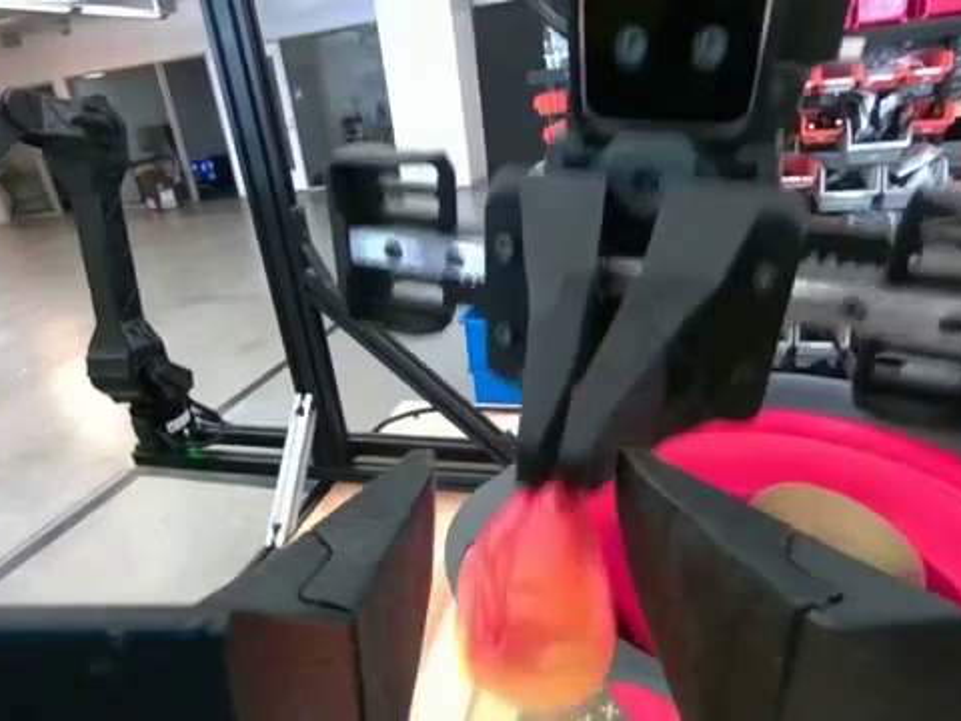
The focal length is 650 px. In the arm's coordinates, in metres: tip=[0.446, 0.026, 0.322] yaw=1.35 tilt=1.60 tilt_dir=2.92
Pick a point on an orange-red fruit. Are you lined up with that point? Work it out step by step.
Orange-red fruit: pixel (523, 591)
Going straight down, the gripper lands at: (523, 474)
Offset right in the image: about -0.002 m
Offset up in the image: about -0.015 m
Image right, in the arm's axes = (cos(yaw), sin(yaw)) = (cos(1.35), sin(1.35)) = (0.219, 0.976)
Image up, in the arm's axes = (-sin(yaw), cos(yaw)) = (-0.976, 0.219)
Move = offset right * image right + offset up * image up = -0.002 * (0.219, 0.976) + (-0.015) * (-0.976, 0.219) = (0.014, -0.005) m
Target = tip + move = (0.446, 0.026) + (0.014, -0.005) = (0.460, 0.021) m
Length of the move = sqrt(0.014^2 + (-0.005)^2) = 0.015 m
Lined up (within 0.02 m)? 0.015 < 0.02, so yes
